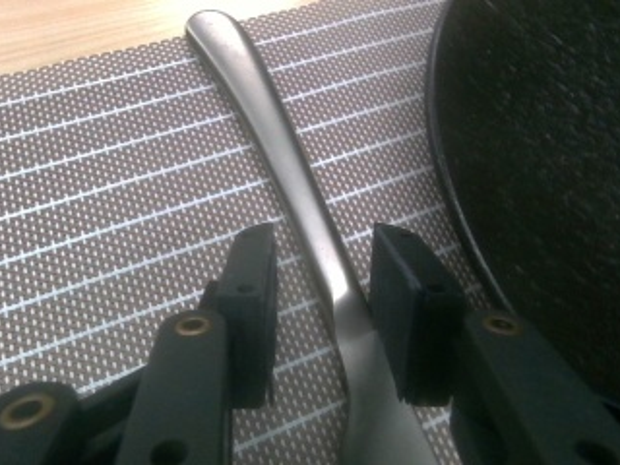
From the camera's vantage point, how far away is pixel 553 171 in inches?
4.78

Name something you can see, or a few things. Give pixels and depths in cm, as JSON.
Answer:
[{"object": "dark round plate", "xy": [570, 175], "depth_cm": 12.3}, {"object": "striped placemat", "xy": [66, 194], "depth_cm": 11.1}, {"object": "slim metal cutlery handle", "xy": [299, 175], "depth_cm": 11.9}]

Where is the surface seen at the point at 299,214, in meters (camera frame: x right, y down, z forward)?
(-0.003, -0.005, 0.113)

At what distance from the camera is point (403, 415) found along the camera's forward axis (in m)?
0.088

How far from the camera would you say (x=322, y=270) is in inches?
3.85

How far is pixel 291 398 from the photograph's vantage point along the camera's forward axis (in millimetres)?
100

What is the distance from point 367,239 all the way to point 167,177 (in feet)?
0.194

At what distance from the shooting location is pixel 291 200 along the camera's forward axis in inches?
4.58

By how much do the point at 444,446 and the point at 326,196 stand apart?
0.069m

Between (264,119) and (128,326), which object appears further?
(264,119)

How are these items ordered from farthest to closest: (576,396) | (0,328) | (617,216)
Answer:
(617,216) → (0,328) → (576,396)

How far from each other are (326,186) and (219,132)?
0.119 ft

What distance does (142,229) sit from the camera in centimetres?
11.1

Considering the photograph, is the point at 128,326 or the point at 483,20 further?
the point at 483,20

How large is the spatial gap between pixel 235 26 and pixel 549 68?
97 mm

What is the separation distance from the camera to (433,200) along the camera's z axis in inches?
5.01

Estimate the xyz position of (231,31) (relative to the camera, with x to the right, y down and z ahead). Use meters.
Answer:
(-0.025, -0.064, 0.132)

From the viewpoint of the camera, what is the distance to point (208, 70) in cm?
13.3
